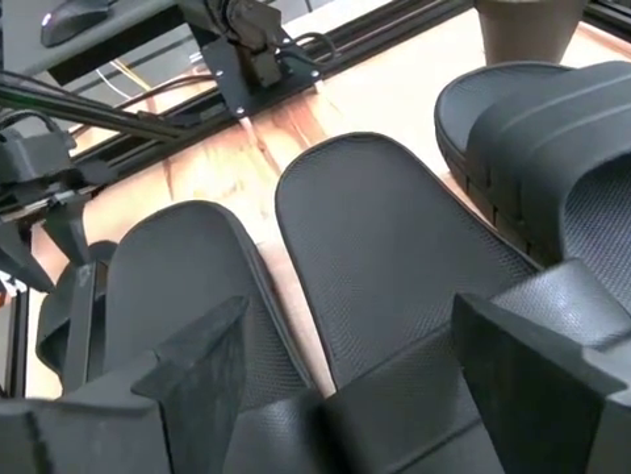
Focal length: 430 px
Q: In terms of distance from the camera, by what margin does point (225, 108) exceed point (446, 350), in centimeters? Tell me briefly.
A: Estimated 44.2 cm.
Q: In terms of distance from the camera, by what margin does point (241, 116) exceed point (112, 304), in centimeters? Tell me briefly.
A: Estimated 33.5 cm.
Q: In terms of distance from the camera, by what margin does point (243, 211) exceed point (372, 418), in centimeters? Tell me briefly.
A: Estimated 35.6 cm.
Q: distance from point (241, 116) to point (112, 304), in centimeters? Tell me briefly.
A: approx 38.2 cm
